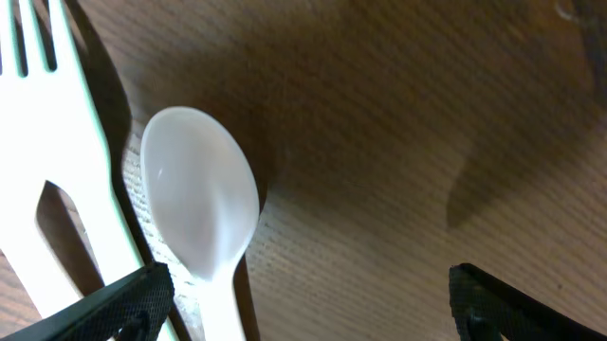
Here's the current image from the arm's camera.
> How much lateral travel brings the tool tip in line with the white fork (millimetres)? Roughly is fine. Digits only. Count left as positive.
66
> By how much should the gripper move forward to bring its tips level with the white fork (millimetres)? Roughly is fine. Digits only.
5
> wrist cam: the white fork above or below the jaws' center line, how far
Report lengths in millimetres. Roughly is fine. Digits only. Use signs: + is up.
43
